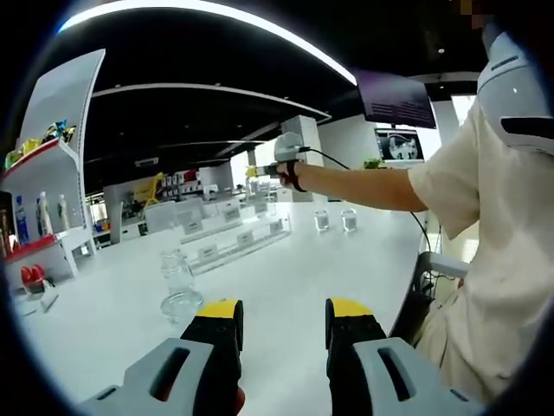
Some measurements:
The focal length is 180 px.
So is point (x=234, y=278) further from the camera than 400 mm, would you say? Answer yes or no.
no
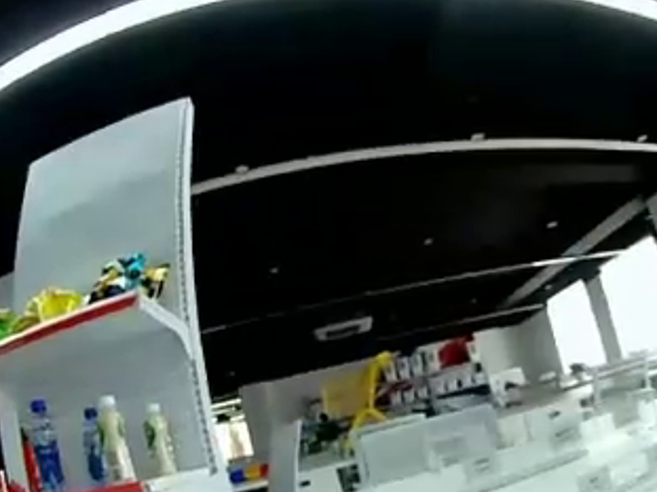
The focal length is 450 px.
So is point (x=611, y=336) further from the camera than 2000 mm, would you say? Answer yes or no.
yes
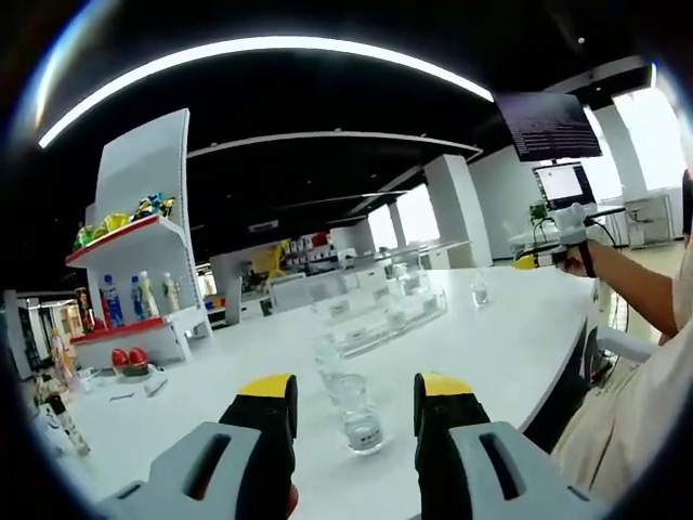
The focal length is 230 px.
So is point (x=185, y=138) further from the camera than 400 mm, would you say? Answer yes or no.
yes
